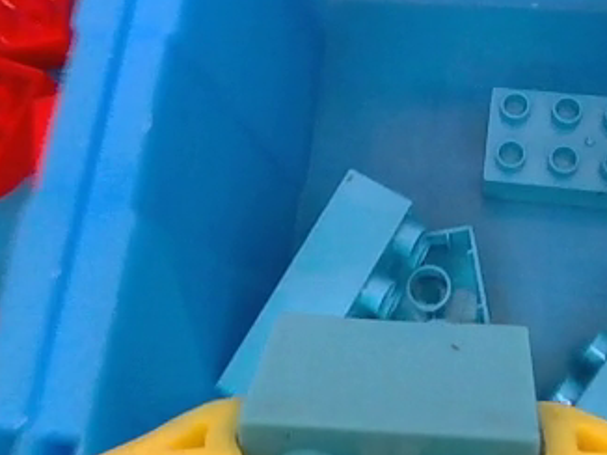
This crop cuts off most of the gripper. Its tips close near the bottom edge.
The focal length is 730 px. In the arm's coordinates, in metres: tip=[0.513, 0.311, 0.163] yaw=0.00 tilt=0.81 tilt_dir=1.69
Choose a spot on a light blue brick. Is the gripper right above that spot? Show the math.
Light blue brick: pixel (388, 411)
Going straight down, the gripper lands at: (406, 445)
Offset right in the picture ≈ 0.000 m
Offset up in the picture ≈ 0.004 m
Picture right, in the arm's axes = (cos(yaw), sin(yaw)) = (cos(0.00), sin(0.00)) = (1.000, 0.000)
Picture up, in the arm's axes = (-sin(yaw), cos(yaw)) = (0.000, 1.000)
Move = offset right × picture right + offset up × picture up = 0.000 × (1.000, 0.000) + 0.004 × (0.000, 1.000) = (0.000, 0.004) m
Goal = tip + move = (0.513, 0.311) + (0.000, 0.004) = (0.513, 0.315) m
Distance to move = √(0.000² + 0.004²) = 0.004 m
Lined up (within 0.02 m)? 0.004 < 0.02, so yes
